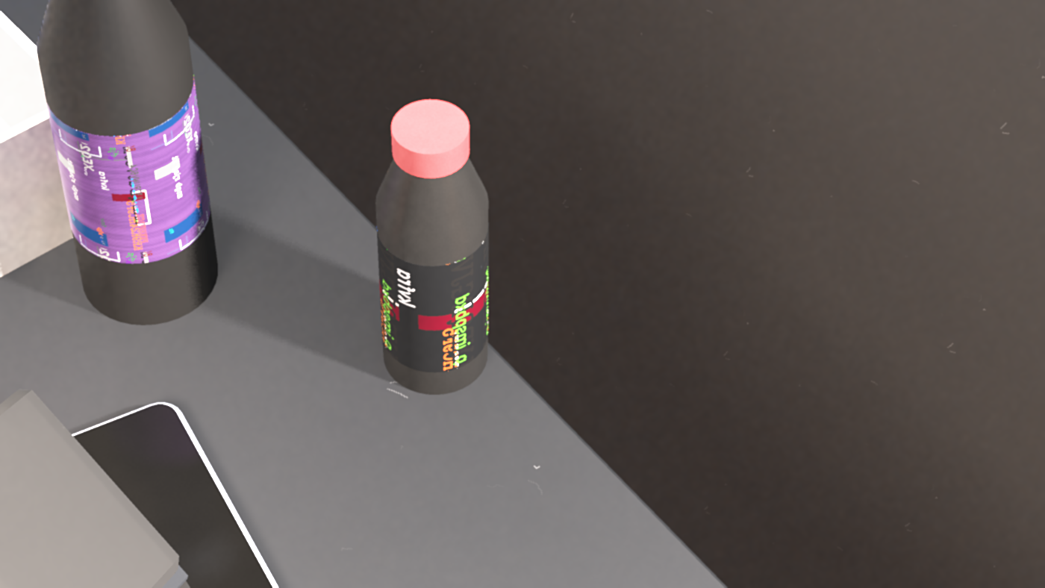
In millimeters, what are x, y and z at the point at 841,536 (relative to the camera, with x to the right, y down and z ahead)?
(195, 149, 1387)

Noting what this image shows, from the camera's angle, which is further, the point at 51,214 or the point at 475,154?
the point at 475,154

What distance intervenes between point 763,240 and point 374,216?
1.726ft

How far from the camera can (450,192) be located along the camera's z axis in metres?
0.882

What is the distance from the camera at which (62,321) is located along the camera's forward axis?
3.237 ft

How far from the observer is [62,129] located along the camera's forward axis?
908mm

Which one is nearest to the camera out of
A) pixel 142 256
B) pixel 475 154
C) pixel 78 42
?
pixel 78 42

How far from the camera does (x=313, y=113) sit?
1.766 metres

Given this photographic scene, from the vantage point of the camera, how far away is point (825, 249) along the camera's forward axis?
125.2 cm

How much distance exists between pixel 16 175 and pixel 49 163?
0.017m

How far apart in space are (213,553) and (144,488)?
4.4cm

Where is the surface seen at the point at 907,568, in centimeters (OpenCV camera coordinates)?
(22.7, 16.2, 133.9)

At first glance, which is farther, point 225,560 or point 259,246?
point 259,246

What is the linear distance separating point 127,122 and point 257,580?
0.188 meters

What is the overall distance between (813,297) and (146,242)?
46.7cm

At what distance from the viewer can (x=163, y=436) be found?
36.82 inches

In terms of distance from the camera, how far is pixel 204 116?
1072 mm

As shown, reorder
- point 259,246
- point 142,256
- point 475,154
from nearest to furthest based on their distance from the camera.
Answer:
point 142,256 < point 259,246 < point 475,154

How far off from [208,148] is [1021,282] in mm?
402

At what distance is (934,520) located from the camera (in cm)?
128.9

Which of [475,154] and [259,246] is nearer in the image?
[259,246]

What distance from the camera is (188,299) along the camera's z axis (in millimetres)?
984

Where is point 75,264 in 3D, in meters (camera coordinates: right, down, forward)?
(-0.199, -0.013, 1.009)
